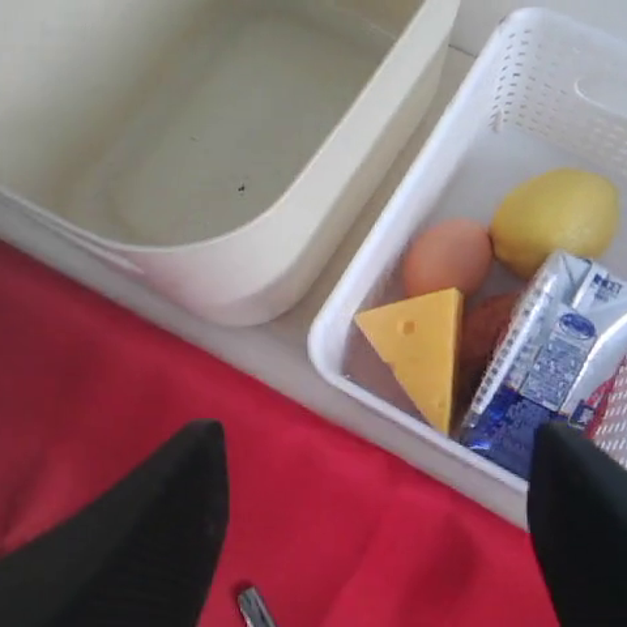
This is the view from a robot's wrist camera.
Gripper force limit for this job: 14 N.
Question: Which way is the lemon located at [555, 220] from the fingertips, left or right, and how far? Use inches. No need to be exact.
Answer: 3 right

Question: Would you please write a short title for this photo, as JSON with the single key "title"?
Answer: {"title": "Basket of Food Items Beside an Empty Bin"}

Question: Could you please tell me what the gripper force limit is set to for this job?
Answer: 14 N

Question: so is the egg located at [447, 255] left of the tool tip or what
Yes or no?
Answer: No.

Question: To center the gripper on the blue milk carton located at [555, 359], go left or right?
Answer: right

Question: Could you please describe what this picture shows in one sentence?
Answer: A white basket holding a lemon, an egg, a cheese wedge and a blue and white carton sits beside an empty cream bin, with red fabric in front and dark gripper fingers at the bottom edge.

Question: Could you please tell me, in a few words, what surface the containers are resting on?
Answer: A pale, off-white surface

